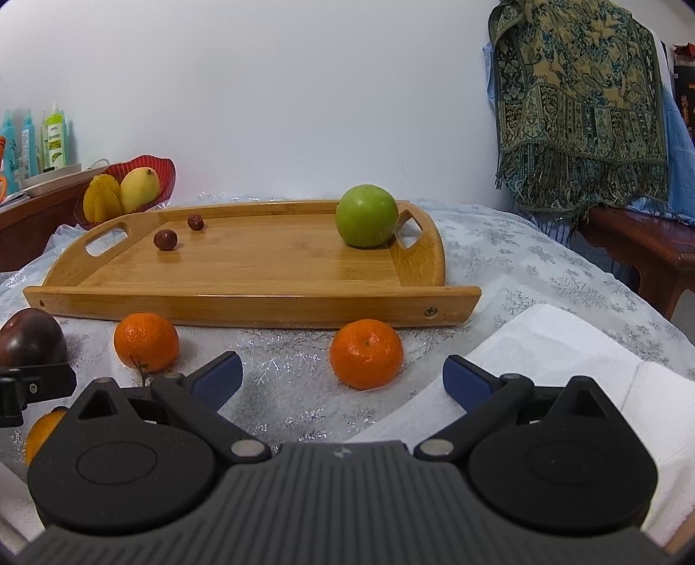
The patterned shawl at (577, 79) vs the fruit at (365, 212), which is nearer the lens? the fruit
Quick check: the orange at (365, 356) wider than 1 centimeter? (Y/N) Y
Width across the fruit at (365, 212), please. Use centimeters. 6 centimeters
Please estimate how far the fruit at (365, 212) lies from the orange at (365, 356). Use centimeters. 16 centimeters
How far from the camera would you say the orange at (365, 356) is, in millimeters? 150 millimeters
